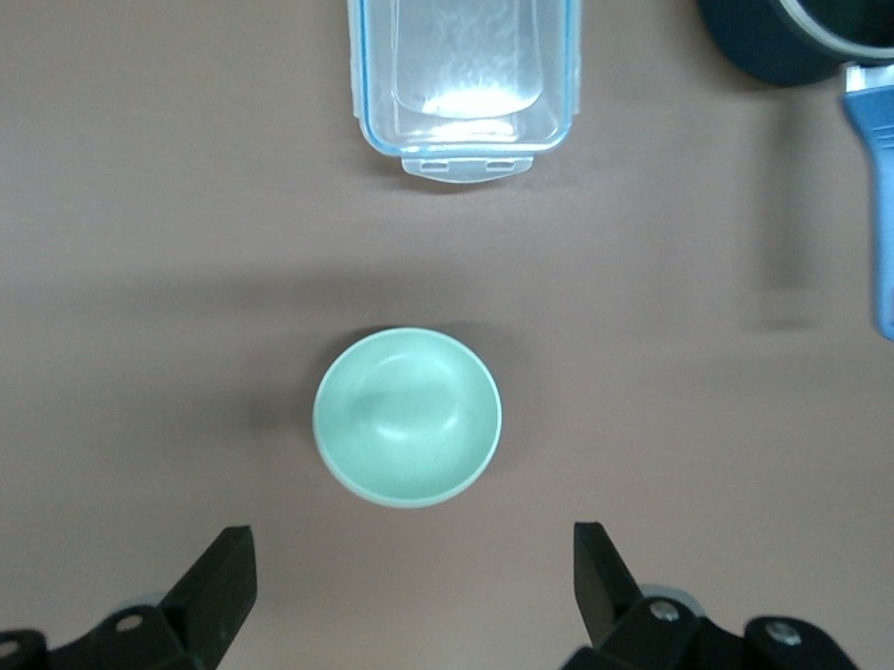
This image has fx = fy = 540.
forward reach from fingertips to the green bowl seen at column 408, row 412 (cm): 26.1
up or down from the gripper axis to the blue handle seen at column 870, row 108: up
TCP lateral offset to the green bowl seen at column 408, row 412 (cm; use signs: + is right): -2.0
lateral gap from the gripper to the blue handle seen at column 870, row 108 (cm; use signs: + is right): 26.7
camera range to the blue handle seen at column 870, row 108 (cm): 32.4
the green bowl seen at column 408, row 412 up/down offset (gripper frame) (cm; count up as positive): -3.0
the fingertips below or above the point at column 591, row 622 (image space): above
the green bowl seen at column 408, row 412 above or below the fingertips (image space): above
